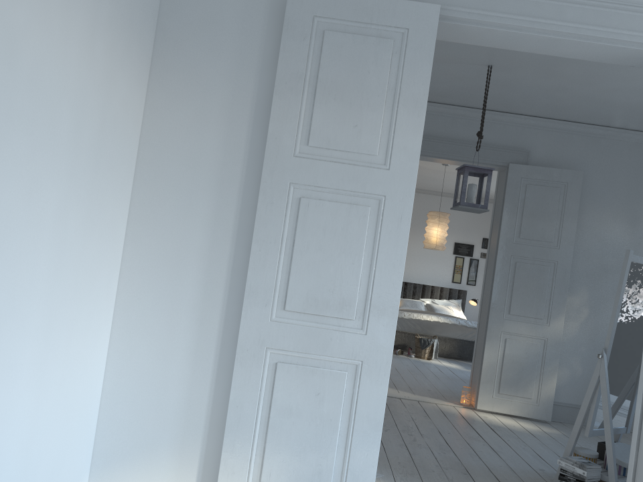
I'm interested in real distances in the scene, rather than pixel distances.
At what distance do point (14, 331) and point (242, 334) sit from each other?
0.98m

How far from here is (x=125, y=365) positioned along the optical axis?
2.61 meters

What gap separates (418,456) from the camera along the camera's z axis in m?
3.85

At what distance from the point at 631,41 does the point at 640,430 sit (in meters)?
1.83

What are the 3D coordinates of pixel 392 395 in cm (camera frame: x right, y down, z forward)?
(67, 147, 563)

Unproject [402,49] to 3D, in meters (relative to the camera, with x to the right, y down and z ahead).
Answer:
(0.35, -0.83, 2.59)

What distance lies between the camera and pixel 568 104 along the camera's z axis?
5135 millimetres

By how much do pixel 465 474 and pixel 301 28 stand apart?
2.75 metres

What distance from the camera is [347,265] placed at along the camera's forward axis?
8.39ft

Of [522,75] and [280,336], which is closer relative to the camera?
[280,336]

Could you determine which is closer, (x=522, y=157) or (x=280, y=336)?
(x=280, y=336)

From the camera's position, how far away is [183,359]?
2.61 metres

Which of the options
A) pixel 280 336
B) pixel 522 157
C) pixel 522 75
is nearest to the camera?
pixel 280 336

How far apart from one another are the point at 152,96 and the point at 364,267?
1215mm

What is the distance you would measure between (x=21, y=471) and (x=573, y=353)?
5006 millimetres

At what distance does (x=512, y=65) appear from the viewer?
442 centimetres

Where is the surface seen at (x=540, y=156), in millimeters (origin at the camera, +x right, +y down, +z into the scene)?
(2096, -809, 5694)

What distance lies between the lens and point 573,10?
8.69 feet

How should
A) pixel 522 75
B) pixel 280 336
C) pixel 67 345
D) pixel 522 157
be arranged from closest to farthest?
pixel 67 345
pixel 280 336
pixel 522 75
pixel 522 157

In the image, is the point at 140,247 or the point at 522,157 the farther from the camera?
the point at 522,157

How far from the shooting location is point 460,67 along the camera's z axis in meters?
4.62

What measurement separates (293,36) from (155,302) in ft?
4.32

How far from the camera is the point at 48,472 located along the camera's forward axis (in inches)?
84.9
